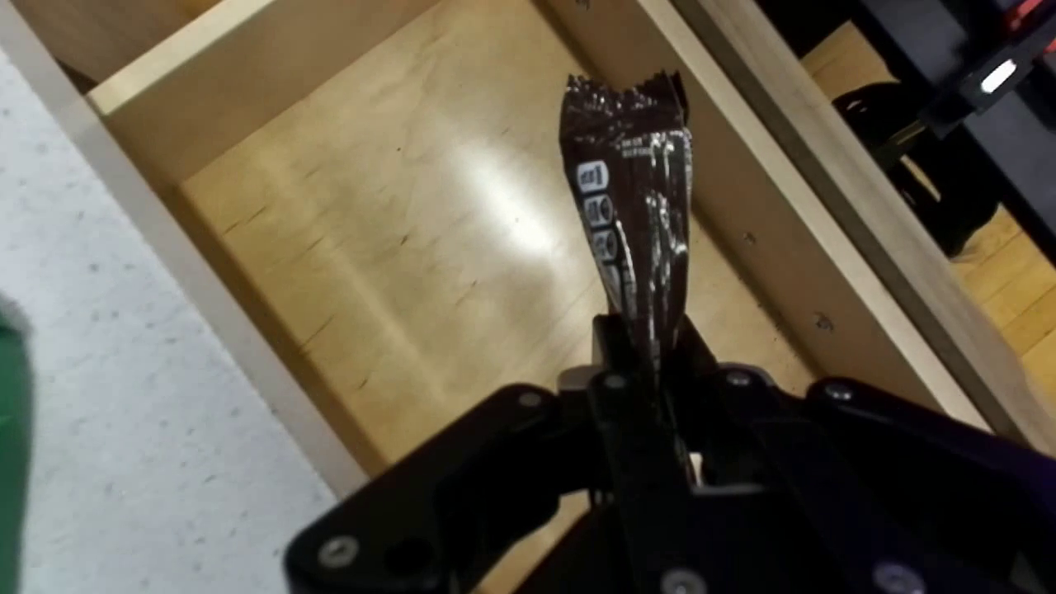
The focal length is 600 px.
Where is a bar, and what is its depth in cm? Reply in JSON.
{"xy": [648, 189], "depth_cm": 14.5}
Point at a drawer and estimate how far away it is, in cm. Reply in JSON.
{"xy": [370, 189], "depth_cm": 35.6}
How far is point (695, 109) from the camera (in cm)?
29.5
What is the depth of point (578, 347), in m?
0.358
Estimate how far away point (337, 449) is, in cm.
22.5
